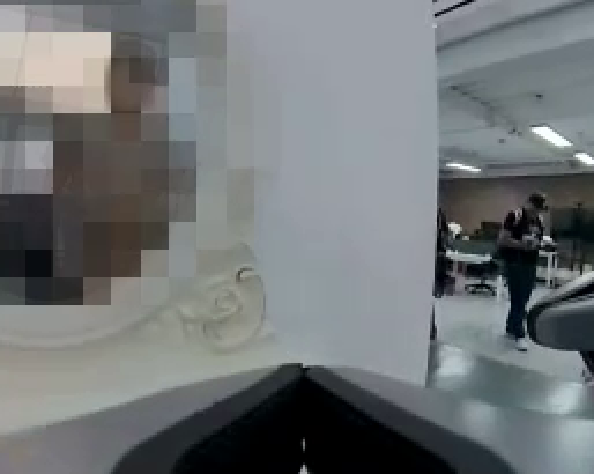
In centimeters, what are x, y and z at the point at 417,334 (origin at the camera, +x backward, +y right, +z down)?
(-95.9, 34.2, 28.3)

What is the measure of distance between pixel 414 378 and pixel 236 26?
1002 millimetres

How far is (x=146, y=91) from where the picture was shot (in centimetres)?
51.5

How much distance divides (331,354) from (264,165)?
17.23 inches

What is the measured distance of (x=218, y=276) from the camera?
0.575 metres

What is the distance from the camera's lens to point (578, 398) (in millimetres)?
1923

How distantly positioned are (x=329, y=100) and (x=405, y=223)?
1.270ft

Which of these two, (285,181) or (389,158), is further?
(389,158)

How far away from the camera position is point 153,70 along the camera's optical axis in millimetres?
516

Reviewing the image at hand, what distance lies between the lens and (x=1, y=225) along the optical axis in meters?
0.407

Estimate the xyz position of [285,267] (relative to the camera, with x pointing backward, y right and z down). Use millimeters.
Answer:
(-673, -22, 59)

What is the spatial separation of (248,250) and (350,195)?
0.920ft

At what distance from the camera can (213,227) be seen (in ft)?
1.863

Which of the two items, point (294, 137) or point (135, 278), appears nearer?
point (135, 278)

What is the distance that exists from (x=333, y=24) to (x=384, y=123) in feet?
0.895

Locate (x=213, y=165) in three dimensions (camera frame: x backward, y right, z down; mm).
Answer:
(-565, -140, -119)

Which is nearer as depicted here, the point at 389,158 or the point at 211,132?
the point at 211,132

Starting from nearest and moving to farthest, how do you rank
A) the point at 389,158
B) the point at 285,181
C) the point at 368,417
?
the point at 368,417
the point at 285,181
the point at 389,158

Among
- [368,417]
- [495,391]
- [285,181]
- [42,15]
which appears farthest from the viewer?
[495,391]

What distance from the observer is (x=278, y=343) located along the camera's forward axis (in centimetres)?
65.5

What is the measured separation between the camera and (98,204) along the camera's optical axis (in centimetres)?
48.7

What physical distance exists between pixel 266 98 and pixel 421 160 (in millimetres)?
519

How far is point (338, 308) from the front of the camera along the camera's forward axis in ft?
2.502
